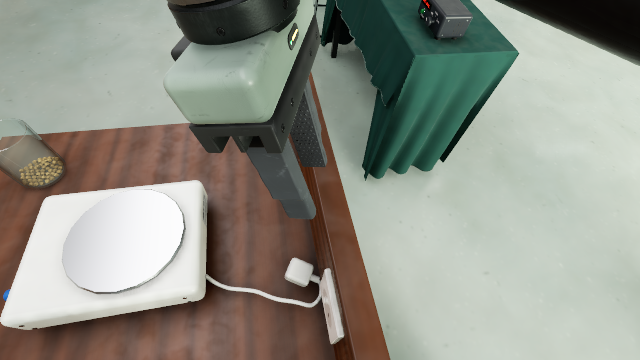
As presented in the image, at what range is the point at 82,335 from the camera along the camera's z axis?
437 millimetres

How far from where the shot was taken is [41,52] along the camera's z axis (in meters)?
2.072

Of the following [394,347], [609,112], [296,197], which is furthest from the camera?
[609,112]

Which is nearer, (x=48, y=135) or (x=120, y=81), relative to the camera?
(x=48, y=135)

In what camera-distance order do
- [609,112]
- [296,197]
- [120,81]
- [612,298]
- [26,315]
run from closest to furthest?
[296,197] < [26,315] < [612,298] < [120,81] < [609,112]

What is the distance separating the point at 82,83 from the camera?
6.341 ft

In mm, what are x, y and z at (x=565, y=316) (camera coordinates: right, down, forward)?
(1120, 623, 1343)

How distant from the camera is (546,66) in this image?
2.489m

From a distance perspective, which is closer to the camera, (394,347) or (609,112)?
(394,347)

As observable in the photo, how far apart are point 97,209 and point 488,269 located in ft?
5.169

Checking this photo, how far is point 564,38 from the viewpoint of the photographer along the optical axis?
2.782m

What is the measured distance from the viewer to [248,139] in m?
0.161

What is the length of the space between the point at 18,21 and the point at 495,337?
373.0 centimetres

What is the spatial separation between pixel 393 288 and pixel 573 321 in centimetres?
82.3

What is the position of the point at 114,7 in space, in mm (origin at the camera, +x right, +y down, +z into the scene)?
(-1720, -1444, 2465)

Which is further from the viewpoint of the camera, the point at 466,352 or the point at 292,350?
the point at 466,352

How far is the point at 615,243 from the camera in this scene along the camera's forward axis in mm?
1579

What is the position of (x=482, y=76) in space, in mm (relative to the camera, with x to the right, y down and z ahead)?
(661, -421, 1198)

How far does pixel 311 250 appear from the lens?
53.8 centimetres

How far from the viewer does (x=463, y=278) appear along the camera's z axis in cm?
140.4

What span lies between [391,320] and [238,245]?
1.000 metres

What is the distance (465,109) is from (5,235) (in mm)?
1514

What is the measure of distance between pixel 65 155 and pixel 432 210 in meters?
1.527
